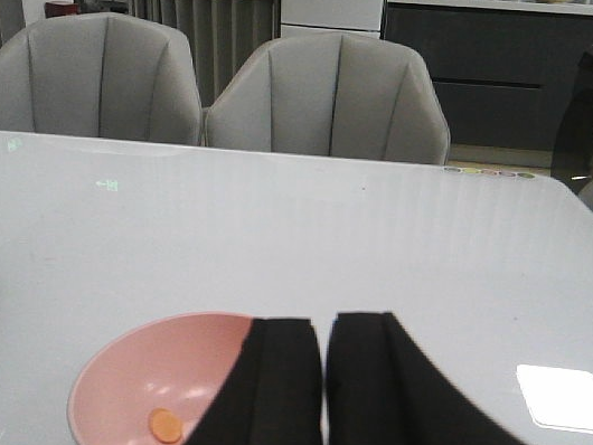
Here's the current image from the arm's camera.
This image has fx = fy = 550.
Q1. How far does the pink bowl @ (125, 396) lie from the point of view of this shot?
A1. 0.340 m from the camera.

Q2. How far does pixel (508, 414) lie from the point of view of this shot?
A2. 0.378 m from the camera.

Q3. How far does pixel (525, 192) lie from the point of view of this shot?
A3. 0.774 m from the camera.

